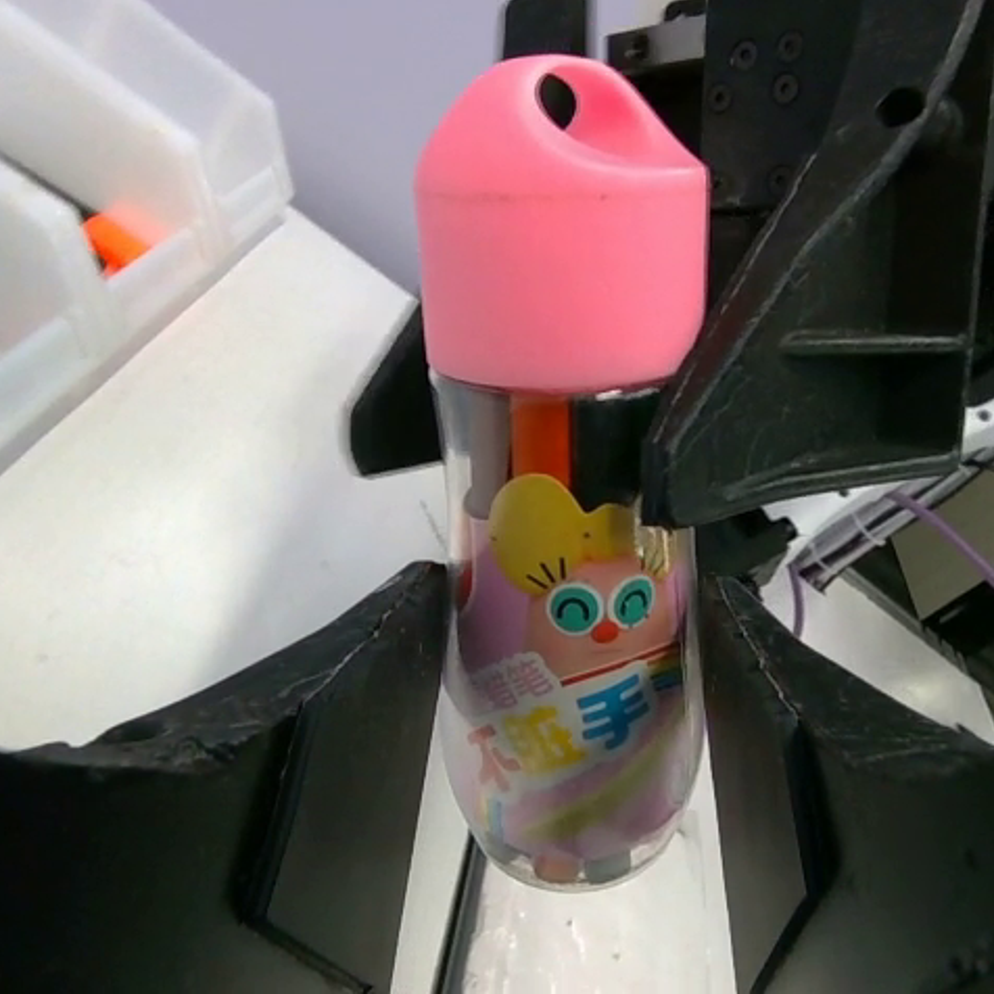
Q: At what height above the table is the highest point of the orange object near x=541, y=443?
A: The top of the orange object near x=541, y=443 is 27.1 cm above the table.
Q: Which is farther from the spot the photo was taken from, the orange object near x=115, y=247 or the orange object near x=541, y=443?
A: Of the pair the orange object near x=115, y=247 and the orange object near x=541, y=443, the one farther out is the orange object near x=115, y=247.
